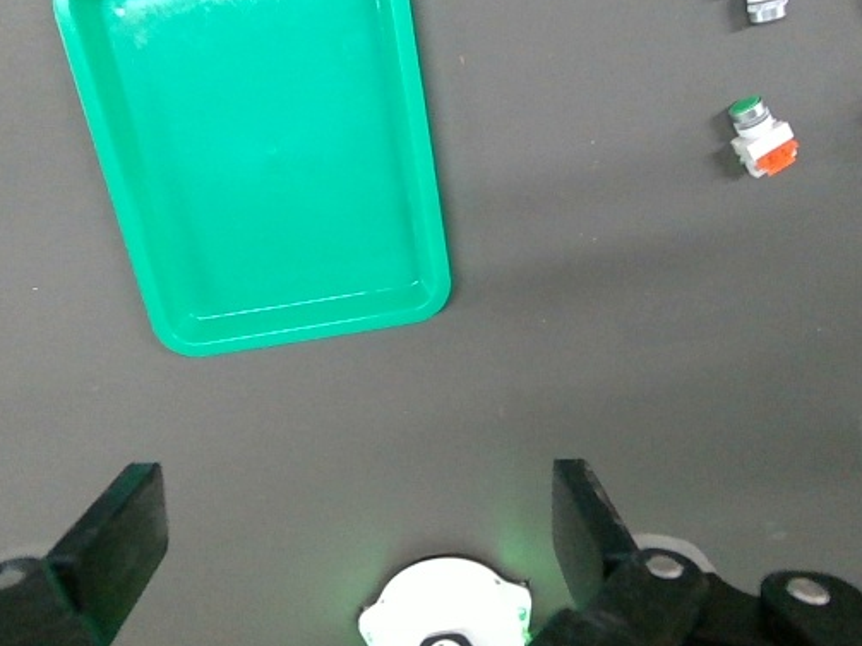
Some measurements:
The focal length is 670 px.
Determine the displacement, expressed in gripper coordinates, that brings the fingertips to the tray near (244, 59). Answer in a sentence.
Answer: Shift 119 millimeters to the left, 186 millimeters up and 389 millimeters forward.
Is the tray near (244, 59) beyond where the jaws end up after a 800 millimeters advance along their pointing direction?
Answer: No
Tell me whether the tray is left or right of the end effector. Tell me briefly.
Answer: My answer: left.
